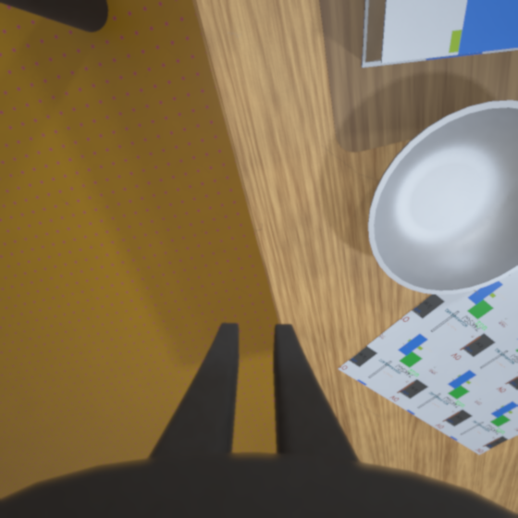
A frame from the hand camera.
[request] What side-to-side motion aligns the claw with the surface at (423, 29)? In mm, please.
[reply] Estimate: 70 millimeters to the right.
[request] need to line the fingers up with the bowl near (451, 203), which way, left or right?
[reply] right
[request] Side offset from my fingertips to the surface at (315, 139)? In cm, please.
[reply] My estimate is 3.3 centimeters to the right.
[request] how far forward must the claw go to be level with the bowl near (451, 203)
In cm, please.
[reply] Roughly 11.9 centimeters.
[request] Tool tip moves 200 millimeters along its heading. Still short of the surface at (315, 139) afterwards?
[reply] Nope.
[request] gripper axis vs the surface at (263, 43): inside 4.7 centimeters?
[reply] Nope.
